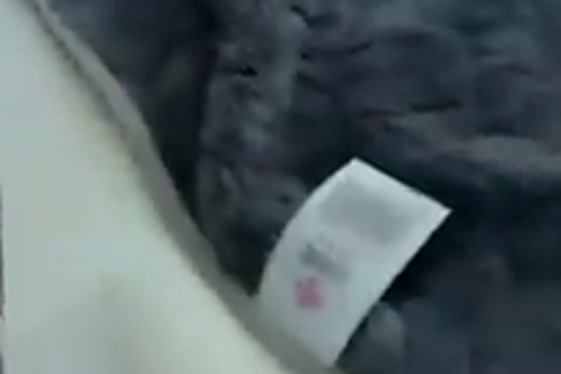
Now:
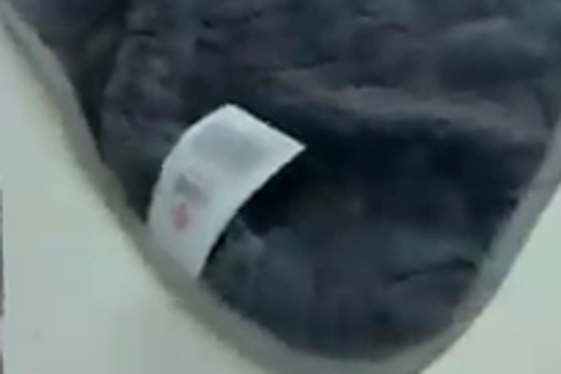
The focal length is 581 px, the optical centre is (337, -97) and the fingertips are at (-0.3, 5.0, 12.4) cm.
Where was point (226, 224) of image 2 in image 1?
[371, 305]
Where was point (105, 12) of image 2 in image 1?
[177, 35]
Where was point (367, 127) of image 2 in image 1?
[505, 183]
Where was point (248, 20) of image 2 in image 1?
[353, 53]
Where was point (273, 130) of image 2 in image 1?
[409, 191]
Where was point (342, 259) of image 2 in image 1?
[497, 334]
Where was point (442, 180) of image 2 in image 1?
out of view
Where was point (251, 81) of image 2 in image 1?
[369, 127]
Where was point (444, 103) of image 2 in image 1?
out of view
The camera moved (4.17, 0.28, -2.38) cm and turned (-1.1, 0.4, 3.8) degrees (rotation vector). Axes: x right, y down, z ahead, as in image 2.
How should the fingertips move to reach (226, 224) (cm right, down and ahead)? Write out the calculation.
Same point in image 1: (371, 305)
Lens distortion: too large to triangulate
Depth by eye ~ 13.8 cm
Right of the camera ~ -3.0 cm
Down from the camera ~ 8.7 cm
From the fingertips = (right, down, depth) - fingertips = (-3.0, 8.7, 13.8) - (-0.3, 5.0, 12.4) = (-2.7, 3.7, 1.4) cm
Between the fingers? no
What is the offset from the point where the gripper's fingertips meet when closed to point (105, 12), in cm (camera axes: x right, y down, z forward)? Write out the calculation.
Same point in image 1: (177, 35)
Lens distortion: too large to triangulate
Depth by eye ~ 22.1 cm
Right of the camera ~ -9.5 cm
Down from the camera ~ 4.4 cm
From the fingertips = (right, down, depth) - fingertips = (-9.5, 4.4, 22.1) - (-0.3, 5.0, 12.4) = (-9.2, -0.6, 9.7) cm
Between the fingers? no
